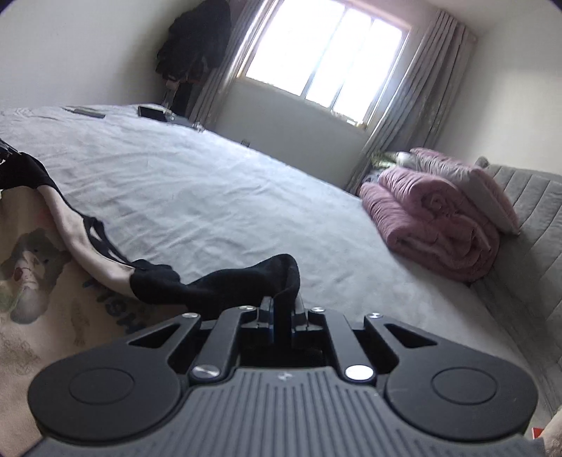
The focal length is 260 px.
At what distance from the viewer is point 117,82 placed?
5.177 feet

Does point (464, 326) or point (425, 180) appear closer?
point (464, 326)

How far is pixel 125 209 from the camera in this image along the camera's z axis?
1.258 ft

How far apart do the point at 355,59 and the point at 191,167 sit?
2354 millimetres

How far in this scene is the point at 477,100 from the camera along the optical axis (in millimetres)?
1547

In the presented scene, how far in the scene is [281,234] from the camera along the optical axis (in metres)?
0.574

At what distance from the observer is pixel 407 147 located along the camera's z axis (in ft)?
7.176

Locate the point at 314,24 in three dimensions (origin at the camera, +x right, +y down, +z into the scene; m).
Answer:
(0.336, -2.161, 2.056)

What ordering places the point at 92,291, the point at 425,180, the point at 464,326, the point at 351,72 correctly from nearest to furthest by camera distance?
the point at 92,291 < the point at 464,326 < the point at 425,180 < the point at 351,72

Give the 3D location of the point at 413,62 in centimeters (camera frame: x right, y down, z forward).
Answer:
(122.2, -159.2, 182.0)

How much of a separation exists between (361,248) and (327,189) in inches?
25.18

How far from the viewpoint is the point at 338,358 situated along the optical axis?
0.204ft

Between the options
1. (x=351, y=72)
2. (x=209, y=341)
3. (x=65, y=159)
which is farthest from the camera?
(x=351, y=72)

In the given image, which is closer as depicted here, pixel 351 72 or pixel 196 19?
pixel 196 19

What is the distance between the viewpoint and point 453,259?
2.733 ft

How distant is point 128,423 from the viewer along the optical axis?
3.5 centimetres

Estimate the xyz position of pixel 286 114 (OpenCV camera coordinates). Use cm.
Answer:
(4.1, -113.3, 231.6)

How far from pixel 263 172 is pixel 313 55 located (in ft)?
6.460

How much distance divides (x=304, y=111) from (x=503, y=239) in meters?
2.032

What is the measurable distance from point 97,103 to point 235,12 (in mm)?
1583

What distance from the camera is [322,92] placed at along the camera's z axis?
235.1 cm

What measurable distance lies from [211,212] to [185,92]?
2.294m

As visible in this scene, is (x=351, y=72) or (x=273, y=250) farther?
(x=351, y=72)
